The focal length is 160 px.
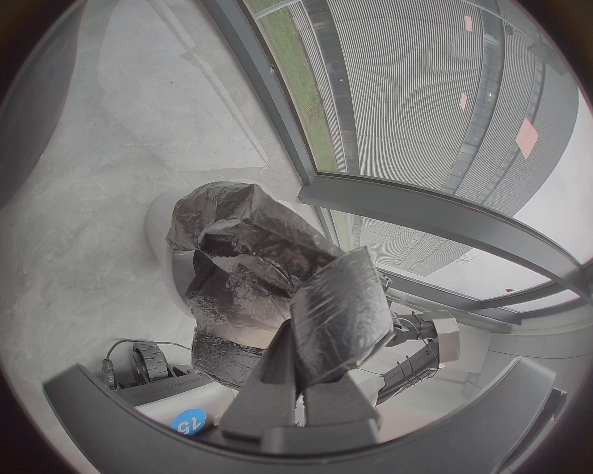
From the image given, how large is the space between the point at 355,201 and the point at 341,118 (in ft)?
1.062

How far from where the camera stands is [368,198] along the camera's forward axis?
0.621 metres

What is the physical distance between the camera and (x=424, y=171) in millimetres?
469

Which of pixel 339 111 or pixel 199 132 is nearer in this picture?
pixel 199 132

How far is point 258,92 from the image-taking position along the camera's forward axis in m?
0.384

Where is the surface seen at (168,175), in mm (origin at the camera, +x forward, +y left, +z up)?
(290, 290, 140)

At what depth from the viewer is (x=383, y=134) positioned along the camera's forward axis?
1.405 feet

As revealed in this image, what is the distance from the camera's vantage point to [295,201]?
80.4cm

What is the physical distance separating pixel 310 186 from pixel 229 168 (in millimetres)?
415

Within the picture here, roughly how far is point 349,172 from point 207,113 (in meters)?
0.589

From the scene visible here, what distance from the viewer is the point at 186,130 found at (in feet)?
0.946

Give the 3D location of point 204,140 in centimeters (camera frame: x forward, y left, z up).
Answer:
(33.9, 23.7, 25.0)

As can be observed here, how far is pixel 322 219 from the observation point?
3.495ft

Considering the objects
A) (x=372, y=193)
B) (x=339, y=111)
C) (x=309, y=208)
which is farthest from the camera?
(x=309, y=208)

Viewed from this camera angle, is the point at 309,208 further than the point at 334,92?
Yes

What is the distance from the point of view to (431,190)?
521mm

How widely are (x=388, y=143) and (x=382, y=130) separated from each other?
56 millimetres

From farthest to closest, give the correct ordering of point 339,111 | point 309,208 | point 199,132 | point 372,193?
point 309,208 → point 372,193 → point 339,111 → point 199,132

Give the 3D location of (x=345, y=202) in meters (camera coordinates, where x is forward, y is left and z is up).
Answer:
(0.652, -0.206, 0.147)

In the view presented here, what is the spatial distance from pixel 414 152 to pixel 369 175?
0.219m

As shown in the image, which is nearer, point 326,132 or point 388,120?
point 388,120

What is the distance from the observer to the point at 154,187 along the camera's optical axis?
0.885ft

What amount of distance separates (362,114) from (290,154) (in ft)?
1.055
